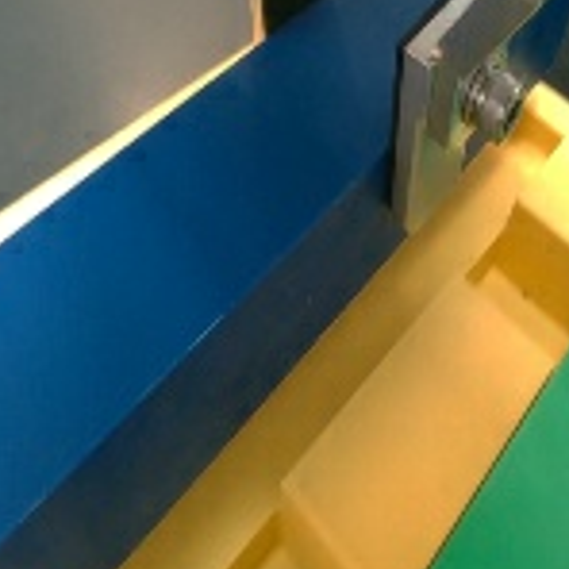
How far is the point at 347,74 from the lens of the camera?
0.129 m

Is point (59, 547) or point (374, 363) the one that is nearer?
point (59, 547)

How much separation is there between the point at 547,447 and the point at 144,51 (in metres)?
0.246

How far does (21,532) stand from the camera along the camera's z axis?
8.8 centimetres

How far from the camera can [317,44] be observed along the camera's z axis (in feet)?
0.440

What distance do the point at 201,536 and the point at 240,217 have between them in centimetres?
6.1

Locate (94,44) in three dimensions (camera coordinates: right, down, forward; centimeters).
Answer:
(-9.4, -9.0, 29.9)

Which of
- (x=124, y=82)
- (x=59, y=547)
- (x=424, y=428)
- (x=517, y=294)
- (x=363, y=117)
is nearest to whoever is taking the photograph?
(x=59, y=547)

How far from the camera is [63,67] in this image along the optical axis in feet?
0.949

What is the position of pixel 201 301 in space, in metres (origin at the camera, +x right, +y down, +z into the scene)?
(-0.014, 0.002, 0.102)

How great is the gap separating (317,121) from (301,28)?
0.078 ft

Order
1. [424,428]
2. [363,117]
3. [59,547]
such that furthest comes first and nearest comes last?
[424,428], [363,117], [59,547]

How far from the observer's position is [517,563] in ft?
0.334

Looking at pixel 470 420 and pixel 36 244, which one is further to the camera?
pixel 470 420

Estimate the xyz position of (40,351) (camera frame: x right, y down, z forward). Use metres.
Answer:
(-0.038, 0.008, 0.097)

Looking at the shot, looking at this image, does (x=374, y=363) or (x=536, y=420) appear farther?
(x=374, y=363)

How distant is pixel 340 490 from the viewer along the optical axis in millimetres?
137

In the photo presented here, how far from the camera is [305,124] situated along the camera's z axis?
123 millimetres

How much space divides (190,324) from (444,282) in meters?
0.101

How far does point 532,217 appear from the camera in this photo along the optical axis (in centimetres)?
18.3

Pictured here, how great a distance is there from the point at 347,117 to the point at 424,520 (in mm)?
69

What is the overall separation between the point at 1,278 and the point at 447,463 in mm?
99

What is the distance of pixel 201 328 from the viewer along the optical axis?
0.100 meters
